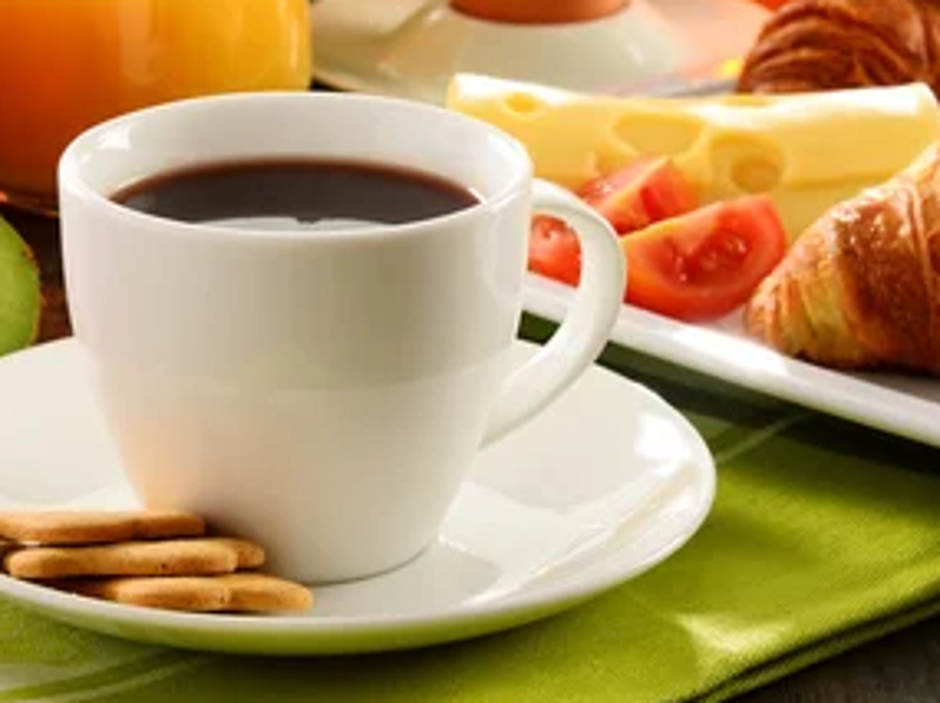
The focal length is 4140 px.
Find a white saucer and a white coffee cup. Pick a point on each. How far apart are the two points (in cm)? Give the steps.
White saucer: at (450, 592), depth ~ 69.0 cm
White coffee cup: at (318, 325), depth ~ 67.5 cm
Offset across the image ~ 5.0 cm
Depth offset = 69.0 - 67.5 = 1.5 cm
Total distance = sqrt(offset across the image**2 + depth offset**2) = sqrt(5.0**2 + 1.5**2) = 5.2 cm
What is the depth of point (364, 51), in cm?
96.5
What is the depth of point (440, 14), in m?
0.976
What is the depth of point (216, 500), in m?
0.694
